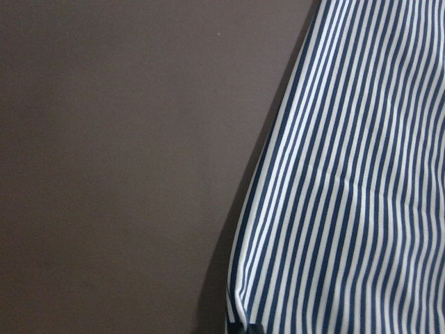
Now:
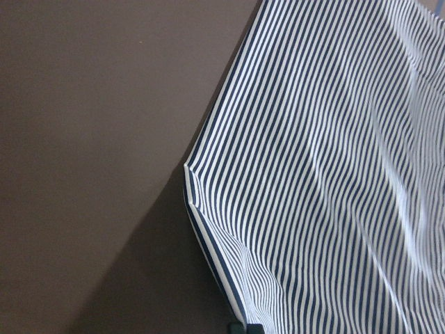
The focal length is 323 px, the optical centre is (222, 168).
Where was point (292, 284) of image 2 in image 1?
out of view
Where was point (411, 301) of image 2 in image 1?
out of view
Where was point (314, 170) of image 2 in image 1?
out of view
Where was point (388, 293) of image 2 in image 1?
out of view
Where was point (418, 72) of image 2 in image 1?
out of view
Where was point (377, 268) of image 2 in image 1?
out of view
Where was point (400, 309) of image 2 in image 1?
out of view
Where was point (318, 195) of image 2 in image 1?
out of view
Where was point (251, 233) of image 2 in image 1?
out of view
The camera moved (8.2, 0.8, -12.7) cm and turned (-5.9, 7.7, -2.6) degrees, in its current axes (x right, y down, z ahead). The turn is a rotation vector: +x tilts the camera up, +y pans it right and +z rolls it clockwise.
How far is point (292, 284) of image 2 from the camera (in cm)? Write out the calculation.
In image 1: out of view, so can't triangulate
Depth: about 30.1 cm
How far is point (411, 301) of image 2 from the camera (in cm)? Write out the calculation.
In image 1: out of view, so can't triangulate
Depth: about 34.7 cm
